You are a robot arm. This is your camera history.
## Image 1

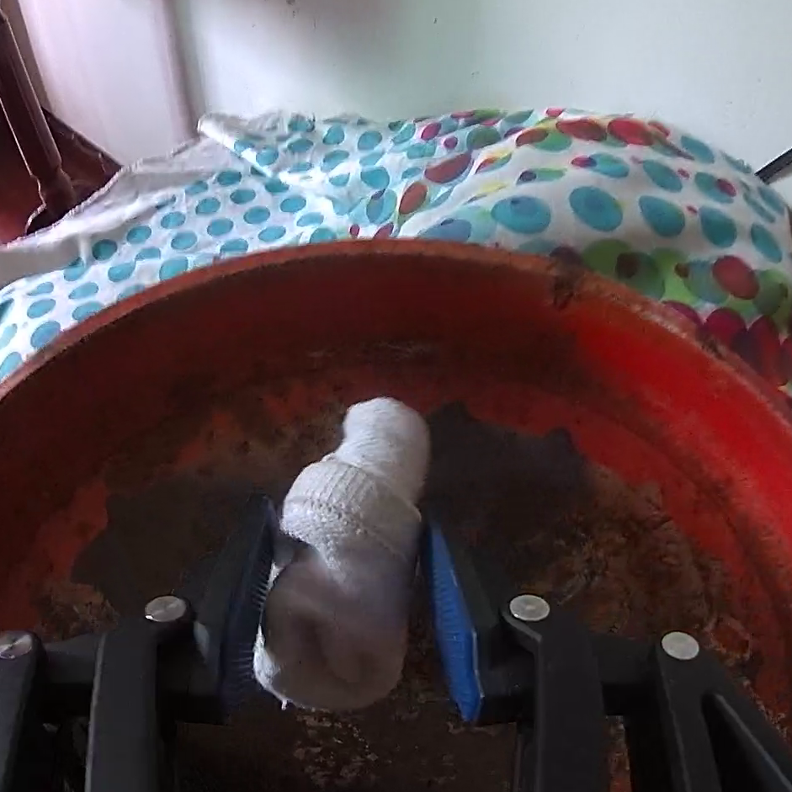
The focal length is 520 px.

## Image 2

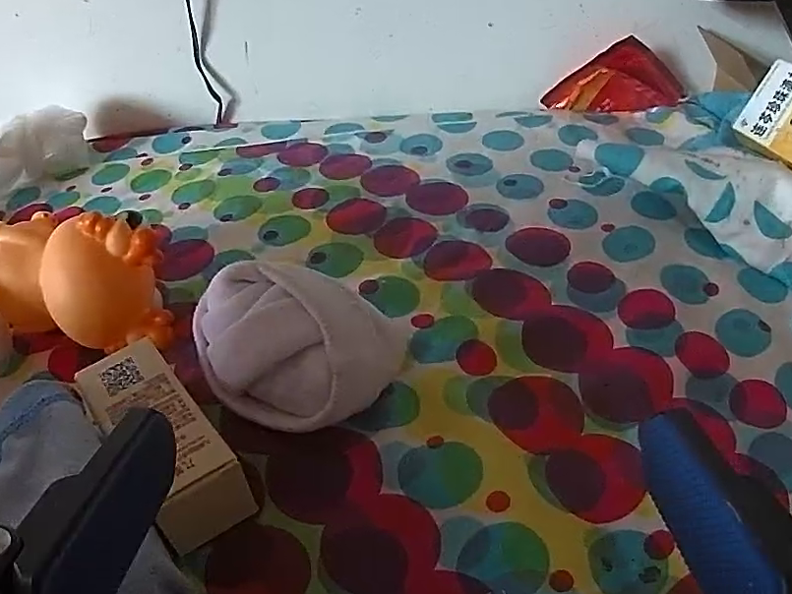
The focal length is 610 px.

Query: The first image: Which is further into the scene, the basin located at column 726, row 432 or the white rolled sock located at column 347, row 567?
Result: the basin
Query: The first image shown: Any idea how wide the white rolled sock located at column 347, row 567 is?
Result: 2.9 cm
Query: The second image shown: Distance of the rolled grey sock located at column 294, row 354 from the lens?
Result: 17.1 cm
